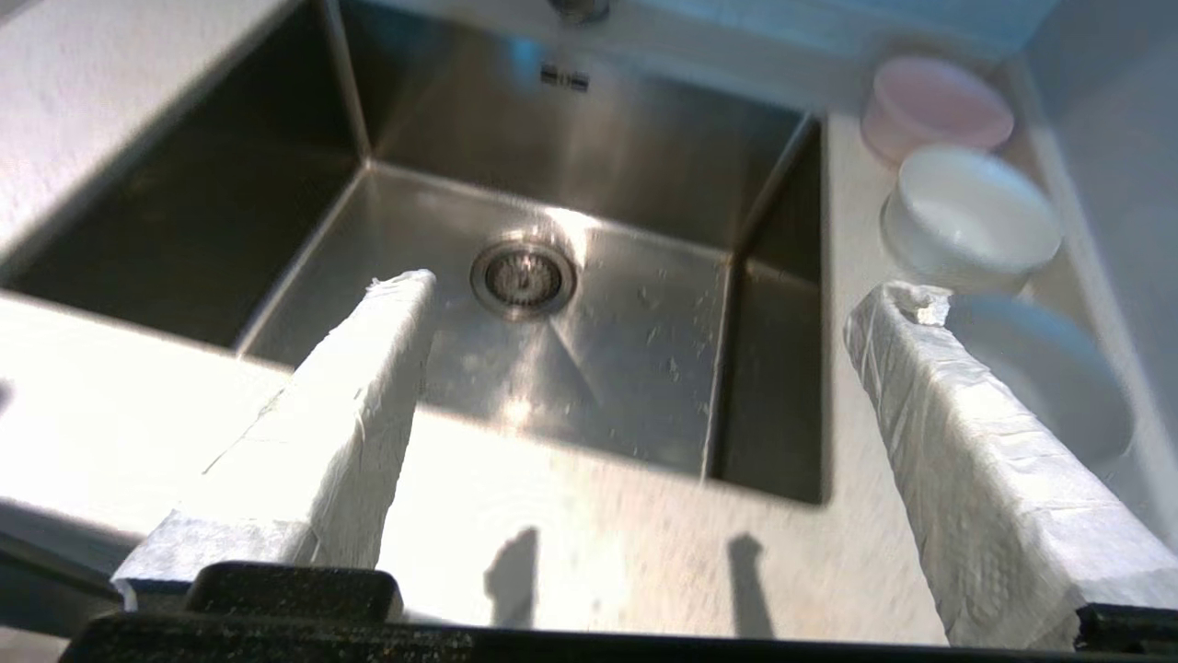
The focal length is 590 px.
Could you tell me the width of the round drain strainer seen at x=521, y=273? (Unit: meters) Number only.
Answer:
0.114
